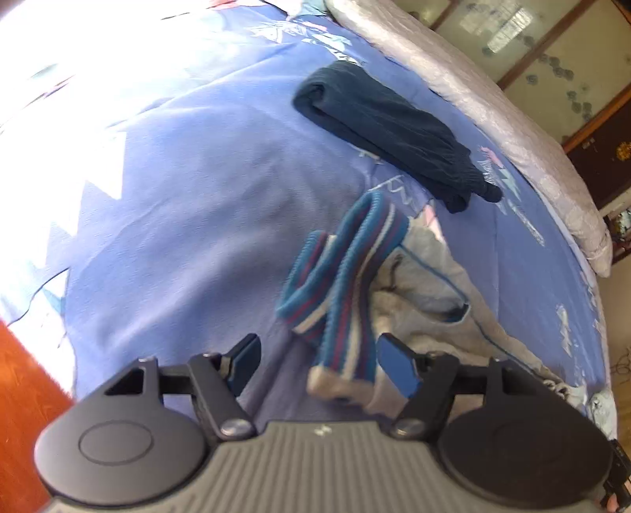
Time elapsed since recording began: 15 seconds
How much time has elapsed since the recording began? 15 seconds
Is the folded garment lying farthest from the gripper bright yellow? No, that folded garment is dark blue.
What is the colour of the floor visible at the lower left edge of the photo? Reddish orange
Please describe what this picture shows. A two-fingered gripper is positioned over a bed, on which lie a dark folded garment and a pale garment with striped ribbing.
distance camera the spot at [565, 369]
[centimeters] ~40.8 centimetres
